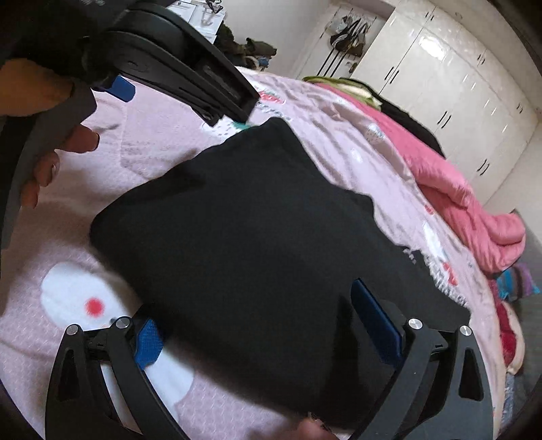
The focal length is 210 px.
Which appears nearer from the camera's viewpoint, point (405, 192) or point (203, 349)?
point (203, 349)

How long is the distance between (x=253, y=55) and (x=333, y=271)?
2.16 metres

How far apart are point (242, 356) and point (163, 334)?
0.130ft

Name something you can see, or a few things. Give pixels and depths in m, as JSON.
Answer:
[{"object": "door", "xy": [314, 55], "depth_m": 2.327}]

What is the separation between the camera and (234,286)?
104 millimetres

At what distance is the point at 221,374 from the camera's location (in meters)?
0.08

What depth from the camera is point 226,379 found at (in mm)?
79

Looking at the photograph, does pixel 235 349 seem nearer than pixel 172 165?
Yes

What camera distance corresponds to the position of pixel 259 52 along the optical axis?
1529 mm

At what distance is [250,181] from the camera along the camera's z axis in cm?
15.4

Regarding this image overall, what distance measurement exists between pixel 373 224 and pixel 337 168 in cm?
11.1

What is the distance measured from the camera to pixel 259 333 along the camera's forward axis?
9.4 cm

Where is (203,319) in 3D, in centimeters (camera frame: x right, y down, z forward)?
(-3.1, 4.6, 8.7)

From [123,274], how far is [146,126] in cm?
16.1

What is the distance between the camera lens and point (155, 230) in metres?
0.10

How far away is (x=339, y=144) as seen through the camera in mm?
372

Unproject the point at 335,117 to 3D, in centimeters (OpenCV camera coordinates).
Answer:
(17.8, -28.4, 49.2)

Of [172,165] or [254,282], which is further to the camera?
[172,165]
